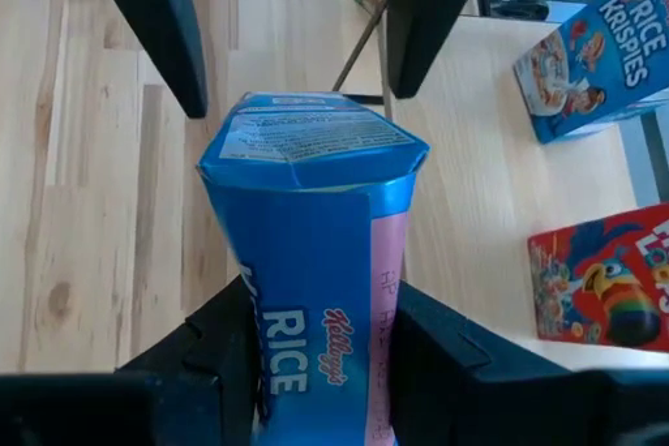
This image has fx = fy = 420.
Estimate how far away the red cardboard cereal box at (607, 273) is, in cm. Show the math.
Physical span ≈ 7.2 cm
Edge pixels: (607, 218), (607, 344)
Span in the image = 344 - 218 = 126 px
Depth = focal length * physical span / span in the image = 420 * 7.2 / 126 = 24.0 cm
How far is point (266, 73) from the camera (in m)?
0.470
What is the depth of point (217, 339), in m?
0.068
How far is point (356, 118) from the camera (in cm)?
10.3
